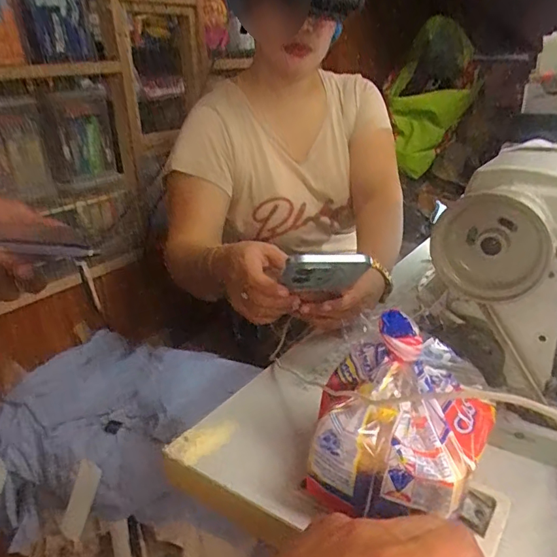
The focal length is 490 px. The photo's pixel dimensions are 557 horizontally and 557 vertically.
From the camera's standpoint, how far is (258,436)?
43.6 cm

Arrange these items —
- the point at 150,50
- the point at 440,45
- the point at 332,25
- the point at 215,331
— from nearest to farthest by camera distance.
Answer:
the point at 332,25, the point at 215,331, the point at 150,50, the point at 440,45

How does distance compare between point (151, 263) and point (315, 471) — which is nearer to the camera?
point (315, 471)

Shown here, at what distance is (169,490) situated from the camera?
714 mm

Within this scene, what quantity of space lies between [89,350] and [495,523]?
0.78 meters

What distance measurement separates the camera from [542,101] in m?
0.47

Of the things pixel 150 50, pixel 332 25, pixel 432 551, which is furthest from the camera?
pixel 150 50

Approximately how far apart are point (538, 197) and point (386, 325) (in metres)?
0.18

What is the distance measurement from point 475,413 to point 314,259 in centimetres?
18.0

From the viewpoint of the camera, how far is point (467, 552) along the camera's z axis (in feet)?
0.85

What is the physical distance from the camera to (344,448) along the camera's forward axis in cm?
33.5

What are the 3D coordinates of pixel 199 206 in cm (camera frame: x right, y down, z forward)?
(-12.4, -11.3, 76.5)

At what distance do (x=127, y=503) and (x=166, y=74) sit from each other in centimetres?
108.0

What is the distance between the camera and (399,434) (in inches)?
12.39

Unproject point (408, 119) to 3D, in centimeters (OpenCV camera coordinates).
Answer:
(41.2, -50.5, 154.1)

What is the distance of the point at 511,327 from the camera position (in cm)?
45.0

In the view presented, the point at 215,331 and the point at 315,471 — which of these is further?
the point at 215,331

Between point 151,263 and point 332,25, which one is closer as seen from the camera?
point 332,25

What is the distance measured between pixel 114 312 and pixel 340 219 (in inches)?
19.80

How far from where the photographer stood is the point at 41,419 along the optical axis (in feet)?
2.68

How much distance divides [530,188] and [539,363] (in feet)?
0.54

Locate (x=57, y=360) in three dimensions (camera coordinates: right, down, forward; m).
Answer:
(-0.416, 0.154, 0.912)

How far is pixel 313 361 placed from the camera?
546 millimetres
